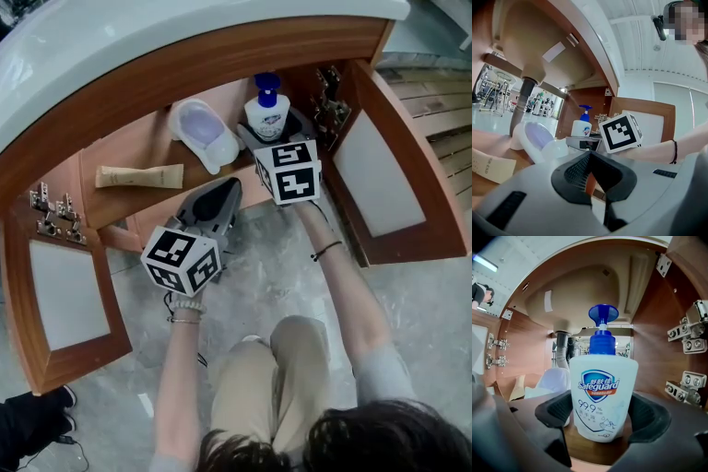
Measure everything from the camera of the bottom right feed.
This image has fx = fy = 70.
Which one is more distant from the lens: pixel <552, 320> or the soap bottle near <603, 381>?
Pixel <552, 320>.
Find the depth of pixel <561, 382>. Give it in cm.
Roughly 13.6 centimeters.
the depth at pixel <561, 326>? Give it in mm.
That's 220 millimeters.
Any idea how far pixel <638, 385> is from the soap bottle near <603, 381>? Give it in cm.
It comes to 22.2 centimeters.
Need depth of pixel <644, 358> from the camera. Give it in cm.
Close to 17.5 centimeters.
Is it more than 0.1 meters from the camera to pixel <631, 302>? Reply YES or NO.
YES
